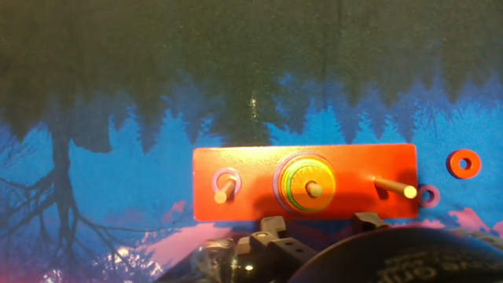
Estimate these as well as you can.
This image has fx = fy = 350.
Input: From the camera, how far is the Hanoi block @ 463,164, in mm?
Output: About 296 mm from the camera.
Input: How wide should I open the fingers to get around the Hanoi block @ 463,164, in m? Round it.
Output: That'd be about 0.03 m.
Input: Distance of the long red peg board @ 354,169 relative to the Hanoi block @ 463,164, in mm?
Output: My estimate is 93 mm.
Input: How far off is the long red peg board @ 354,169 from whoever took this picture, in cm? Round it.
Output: That's 29 cm.
